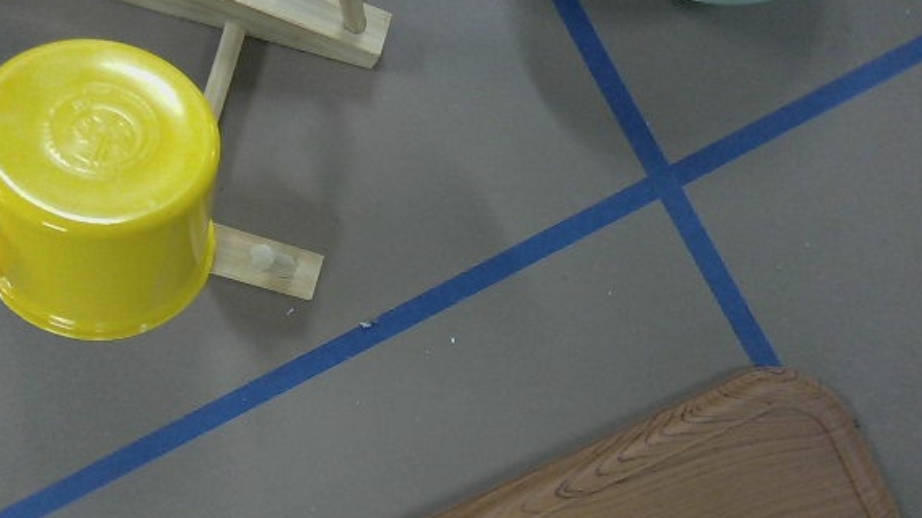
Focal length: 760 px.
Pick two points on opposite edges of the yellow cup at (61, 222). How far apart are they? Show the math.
True size ≈ 9.4 cm
Edges: (29, 320), (121, 44)
Size in the image = sqrt((121 - 29)^2 + (320 - 44)^2) = 291 px
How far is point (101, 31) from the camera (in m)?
0.317
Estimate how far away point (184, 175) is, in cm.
21.1
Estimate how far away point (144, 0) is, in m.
0.310
